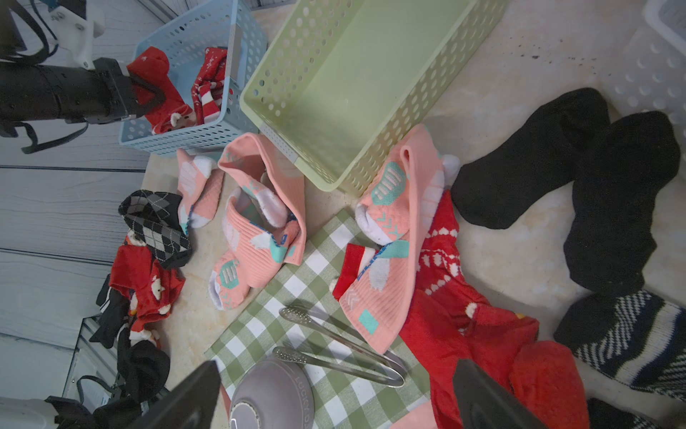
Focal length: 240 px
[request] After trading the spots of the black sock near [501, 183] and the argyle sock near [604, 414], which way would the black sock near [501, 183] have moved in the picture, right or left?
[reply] right
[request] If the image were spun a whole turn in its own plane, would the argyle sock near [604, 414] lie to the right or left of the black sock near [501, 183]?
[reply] right
